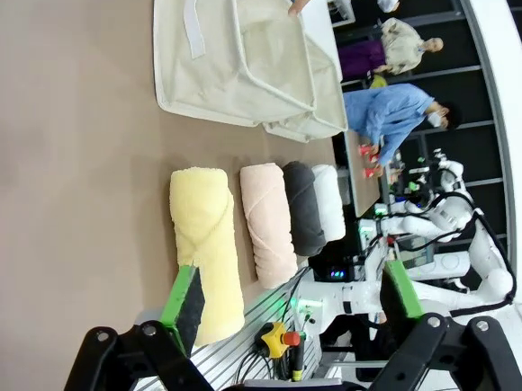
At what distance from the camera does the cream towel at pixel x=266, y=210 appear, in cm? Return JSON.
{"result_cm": 54.2}
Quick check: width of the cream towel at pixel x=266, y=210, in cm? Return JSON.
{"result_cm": 7.4}
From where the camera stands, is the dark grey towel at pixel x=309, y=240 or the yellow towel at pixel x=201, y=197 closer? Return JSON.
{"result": "yellow towel"}
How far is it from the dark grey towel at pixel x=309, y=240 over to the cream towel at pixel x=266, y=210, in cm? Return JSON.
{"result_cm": 19.1}
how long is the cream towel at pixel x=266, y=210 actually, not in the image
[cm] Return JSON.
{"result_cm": 20.6}
